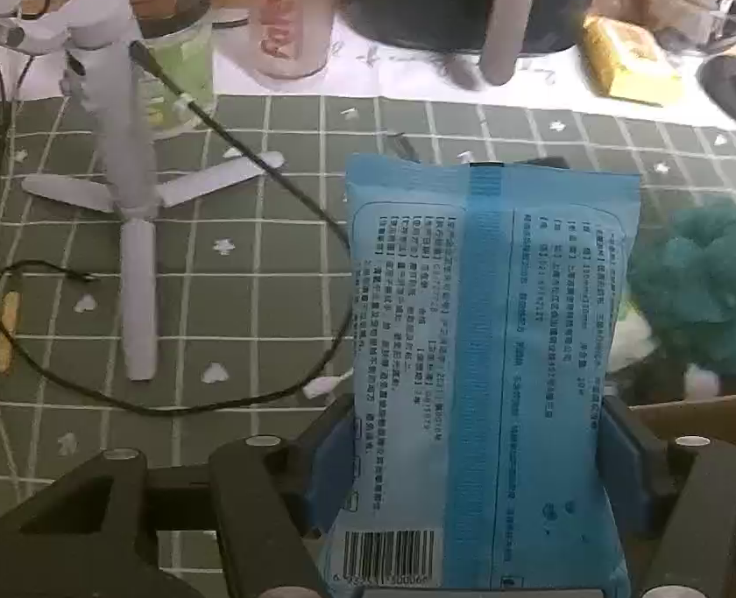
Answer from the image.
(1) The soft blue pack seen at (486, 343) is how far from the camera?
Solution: Looks like 5.2in.
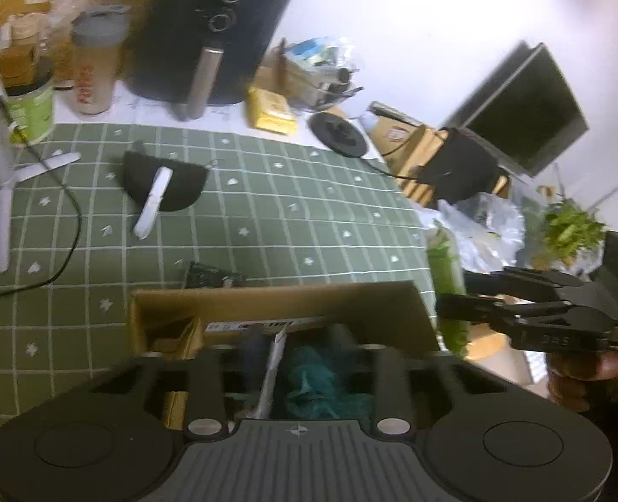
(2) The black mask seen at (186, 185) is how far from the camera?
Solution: Looks like 15.8in.
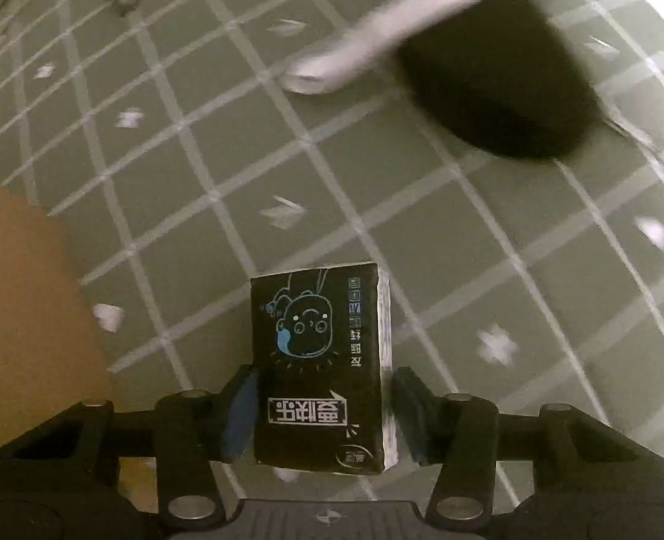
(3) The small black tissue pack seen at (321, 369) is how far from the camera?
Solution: Looks like 5.1in.
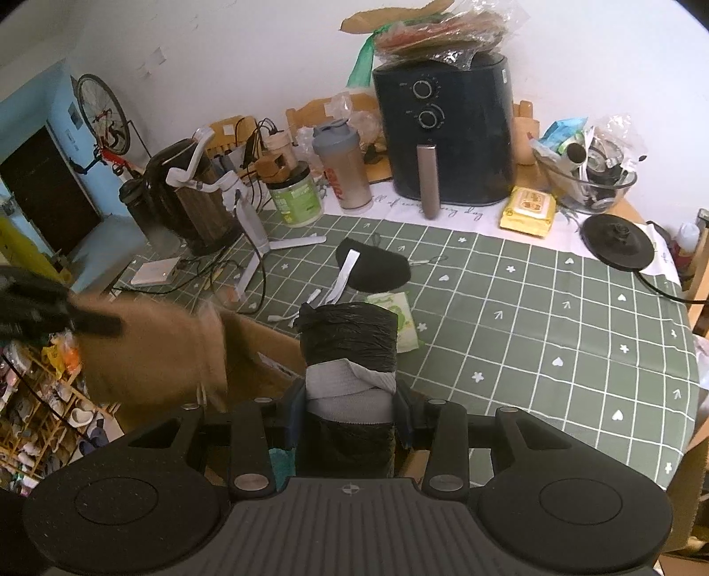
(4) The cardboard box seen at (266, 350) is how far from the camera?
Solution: Looks like 12.5in.
